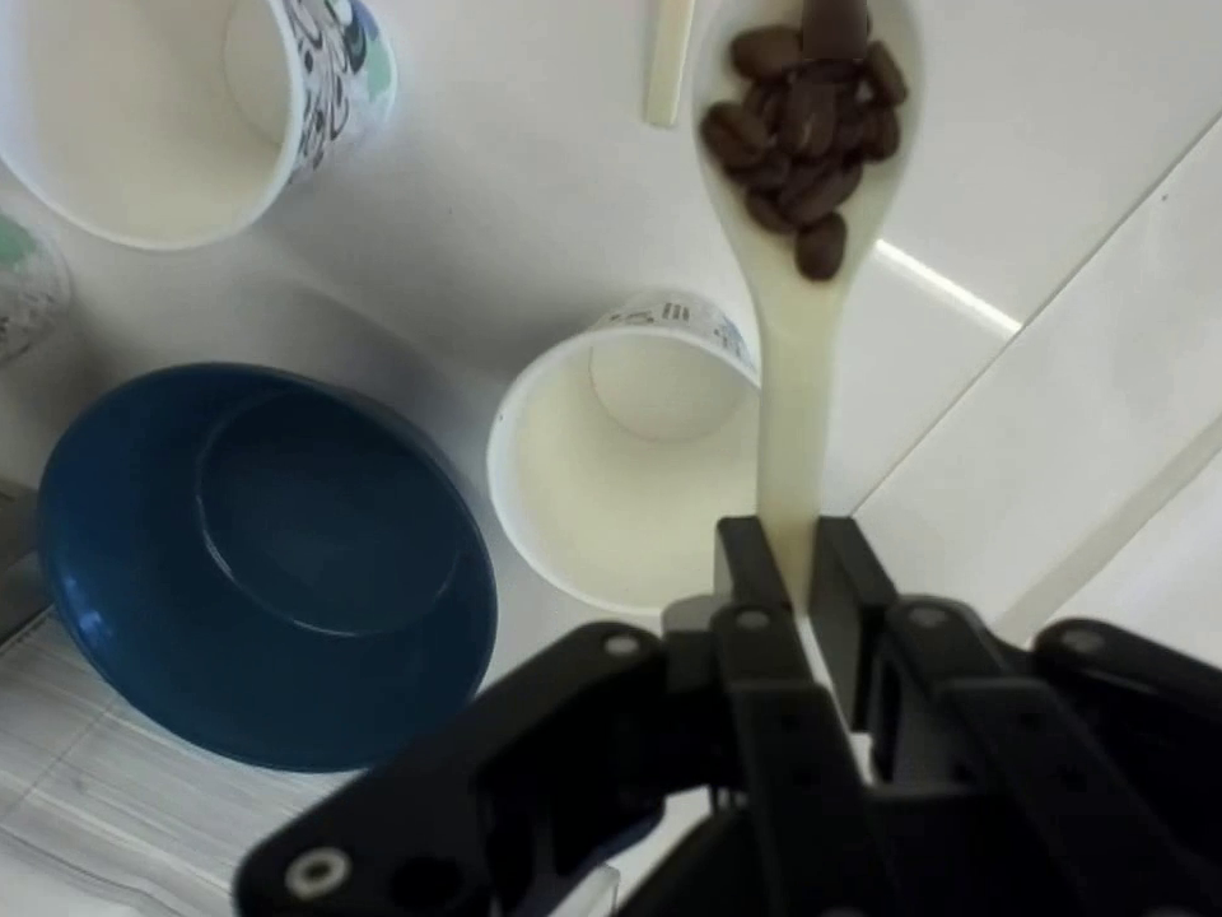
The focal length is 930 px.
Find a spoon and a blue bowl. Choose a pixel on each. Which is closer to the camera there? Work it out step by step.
Spoon: pixel (786, 469), depth: about 17.2 cm
Blue bowl: pixel (270, 575), depth: about 41.4 cm
Compare the depths: 17.2 < 41.4
Closer to the camera: spoon
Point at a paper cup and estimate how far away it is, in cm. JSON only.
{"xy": [626, 422], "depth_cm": 36.6}
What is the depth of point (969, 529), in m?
0.38
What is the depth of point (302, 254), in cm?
36.2
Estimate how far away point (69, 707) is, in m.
0.39
